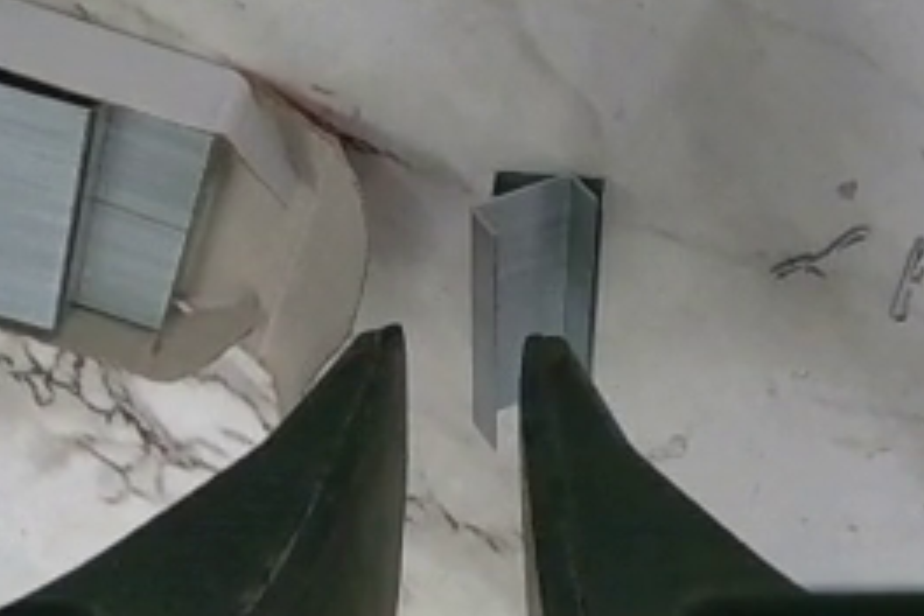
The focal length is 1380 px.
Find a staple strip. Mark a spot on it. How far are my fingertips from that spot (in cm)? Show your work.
Where the fingertips would meet: pixel (463, 369), depth ≈ 14.9 cm
Staple strip: pixel (537, 278), depth ≈ 15.7 cm
Forward = object depth - fingertip depth = 15.7 - 14.9 = 0.8 cm
Right of the fingertips ≈ 0.8 cm
Down from the fingertips ≈ -0.9 cm
Total distance = sqrt(forward^2 + right^2 + down^2) = sqrt(0.8^2 + 0.8^2 + (-0.9)^2) = 1.4 cm
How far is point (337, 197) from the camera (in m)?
0.151
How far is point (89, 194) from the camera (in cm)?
14.6
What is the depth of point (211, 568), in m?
0.085
